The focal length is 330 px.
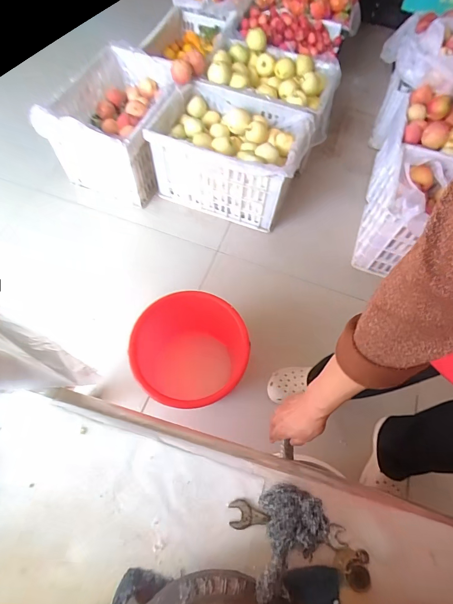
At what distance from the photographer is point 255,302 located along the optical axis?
1.283m

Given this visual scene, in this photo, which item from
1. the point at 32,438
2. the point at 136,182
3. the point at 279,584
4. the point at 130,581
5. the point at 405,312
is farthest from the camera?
the point at 136,182

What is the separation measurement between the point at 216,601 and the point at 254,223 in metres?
1.112

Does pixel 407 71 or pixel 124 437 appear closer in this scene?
pixel 124 437

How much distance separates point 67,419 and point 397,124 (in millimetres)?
1563

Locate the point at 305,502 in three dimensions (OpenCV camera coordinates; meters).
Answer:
(0.103, 0.260, 0.426)

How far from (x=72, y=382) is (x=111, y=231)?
0.886 meters

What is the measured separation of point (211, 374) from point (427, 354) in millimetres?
821

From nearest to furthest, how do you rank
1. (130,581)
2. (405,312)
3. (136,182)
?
1. (405,312)
2. (130,581)
3. (136,182)

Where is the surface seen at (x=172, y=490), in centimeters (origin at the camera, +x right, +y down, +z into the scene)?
(-7.6, 26.6, 46.4)

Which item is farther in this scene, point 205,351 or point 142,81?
point 142,81

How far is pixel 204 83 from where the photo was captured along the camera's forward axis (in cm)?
116.8

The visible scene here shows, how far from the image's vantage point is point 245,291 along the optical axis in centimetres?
127.1

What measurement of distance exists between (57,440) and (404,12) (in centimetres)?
249.4

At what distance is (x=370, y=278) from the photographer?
139.4cm

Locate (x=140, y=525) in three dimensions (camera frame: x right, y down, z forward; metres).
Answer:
(-0.117, 0.305, 0.448)

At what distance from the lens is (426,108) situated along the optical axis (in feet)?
4.101

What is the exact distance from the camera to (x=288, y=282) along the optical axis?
123.6cm

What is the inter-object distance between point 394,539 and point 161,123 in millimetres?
1267

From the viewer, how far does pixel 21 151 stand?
46.12 inches

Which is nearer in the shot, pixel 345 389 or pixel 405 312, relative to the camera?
pixel 405 312

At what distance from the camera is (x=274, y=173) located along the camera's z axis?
1030 millimetres

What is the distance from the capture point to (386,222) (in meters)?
1.022
